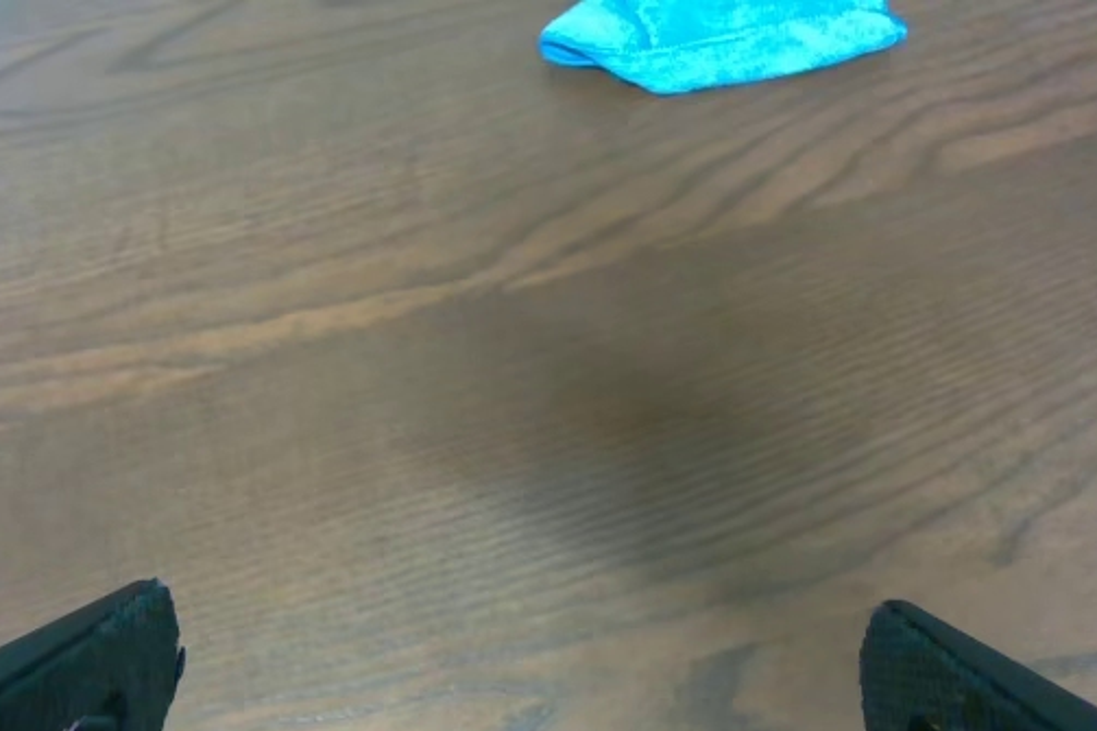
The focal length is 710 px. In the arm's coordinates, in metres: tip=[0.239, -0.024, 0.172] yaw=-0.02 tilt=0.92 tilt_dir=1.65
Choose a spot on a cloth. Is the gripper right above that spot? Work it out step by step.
Cloth: at (677, 44)
Spot straight below the gripper: (577, 721)
Gap right in the picture ≈ 0.064 m
Gap up in the picture ≈ 0.332 m
Picture right, in the arm's axes = (cos(yaw), sin(yaw)) = (cos(-0.02), sin(-0.02)) = (1.000, -0.020)
Picture up, in the arm's axes = (-sin(yaw), cos(yaw)) = (0.020, 1.000)
Move = gap right · picture right + gap up · picture up = 0.064 · (1.000, -0.020) + 0.332 · (0.020, 1.000) = (0.071, 0.331) m
New position = tip + move = (0.239, -0.024) + (0.071, 0.331) = (0.310, 0.307) m
Length of the move = √(0.071² + 0.331²) = 0.339 m
Lined up (within 0.02 m)? 0.339 ≥ 0.02, so no
